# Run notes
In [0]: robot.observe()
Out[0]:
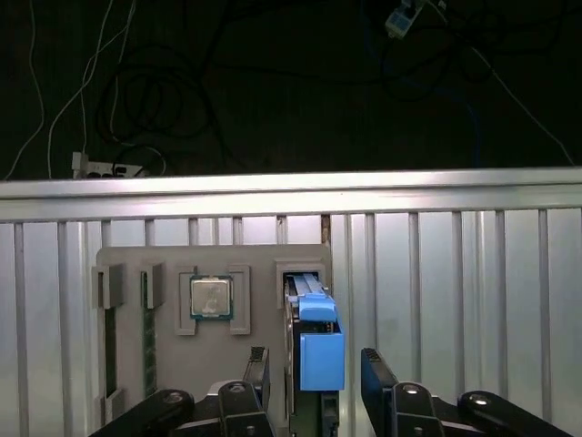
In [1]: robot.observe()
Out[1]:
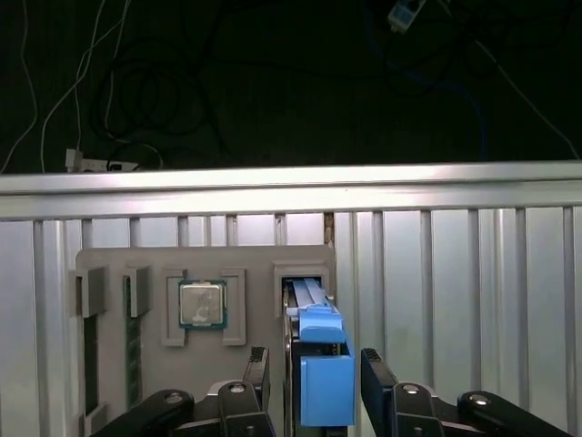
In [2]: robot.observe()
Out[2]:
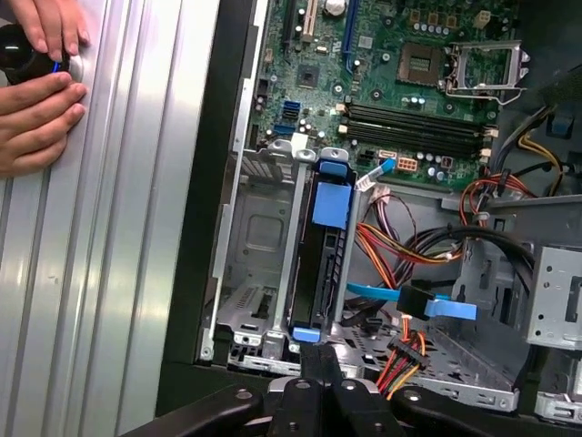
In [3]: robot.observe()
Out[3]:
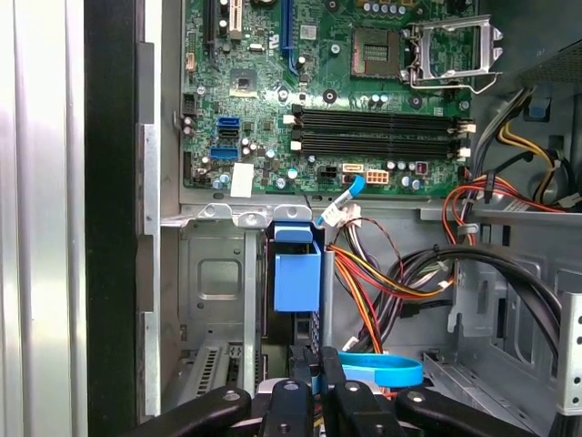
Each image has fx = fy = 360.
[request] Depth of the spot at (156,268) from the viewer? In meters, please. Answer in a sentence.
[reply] The depth is 0.147 meters.
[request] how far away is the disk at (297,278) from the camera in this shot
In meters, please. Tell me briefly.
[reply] Close to 0.162 meters.
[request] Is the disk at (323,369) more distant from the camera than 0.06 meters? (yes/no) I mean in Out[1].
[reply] yes
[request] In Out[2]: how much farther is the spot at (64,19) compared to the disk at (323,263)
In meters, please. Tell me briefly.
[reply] Something like 0.119 meters.
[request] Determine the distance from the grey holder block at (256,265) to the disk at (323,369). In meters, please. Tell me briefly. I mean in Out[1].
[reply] Close to 0.157 meters.
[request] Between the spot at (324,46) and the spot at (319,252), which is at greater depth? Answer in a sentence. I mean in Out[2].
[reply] That would be the spot at (324,46).
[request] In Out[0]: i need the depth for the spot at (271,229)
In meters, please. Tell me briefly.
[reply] Estimated at 0.324 meters.
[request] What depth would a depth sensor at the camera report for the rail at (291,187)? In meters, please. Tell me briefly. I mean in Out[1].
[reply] Somewhere near 0.295 meters.
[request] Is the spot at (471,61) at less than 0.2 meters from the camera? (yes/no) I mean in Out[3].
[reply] no
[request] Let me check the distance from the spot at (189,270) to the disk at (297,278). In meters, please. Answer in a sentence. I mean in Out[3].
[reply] It comes to 0.174 meters.
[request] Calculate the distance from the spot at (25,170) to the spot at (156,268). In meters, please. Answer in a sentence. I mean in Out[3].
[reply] It's about 0.061 meters.
